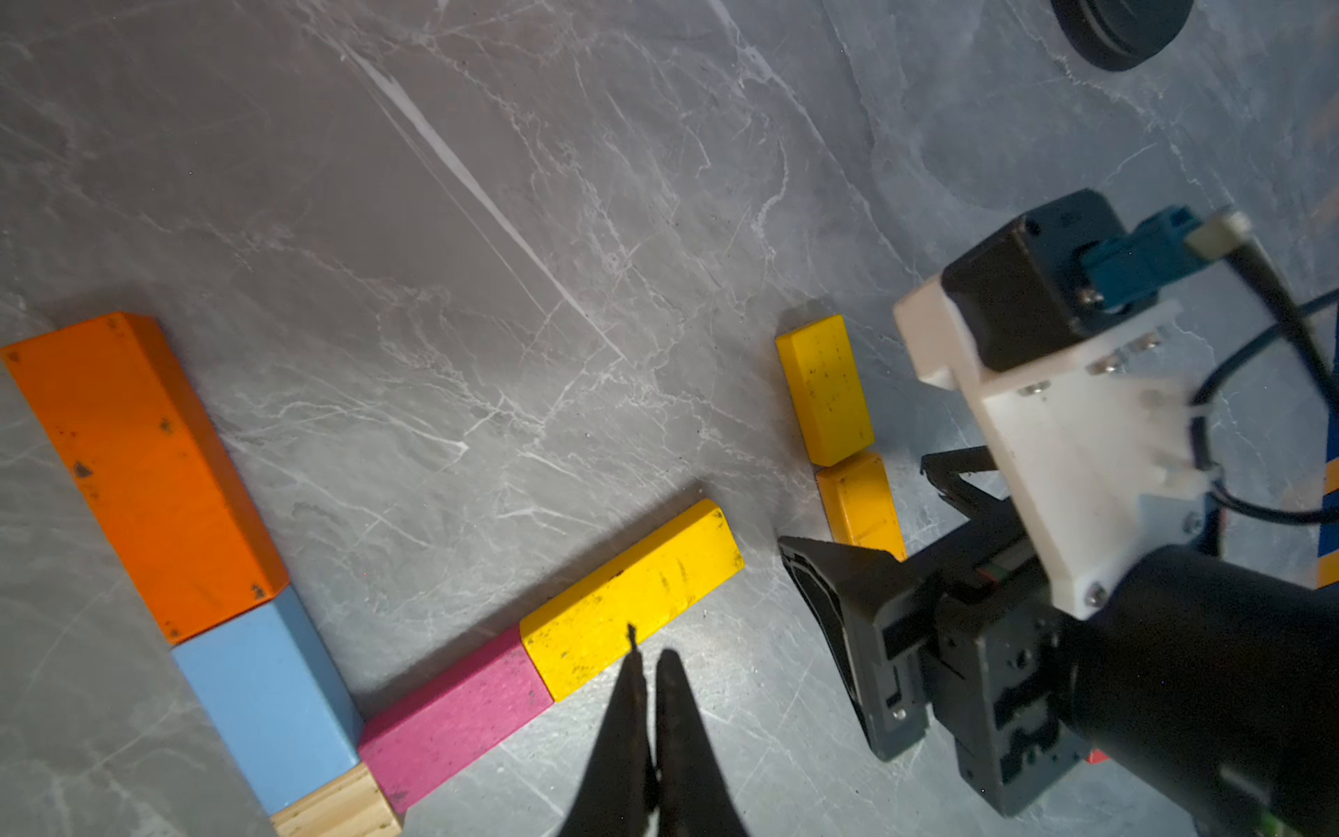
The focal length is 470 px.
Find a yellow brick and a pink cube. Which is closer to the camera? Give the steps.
Yellow brick: at (657, 579), depth ~ 19.1 cm
Pink cube: at (453, 719), depth ~ 17.0 cm
Depths: 17.0 < 19.1
Closer to the camera: pink cube
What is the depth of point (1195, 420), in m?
0.12
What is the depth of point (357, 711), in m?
0.17
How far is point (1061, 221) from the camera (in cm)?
11.5
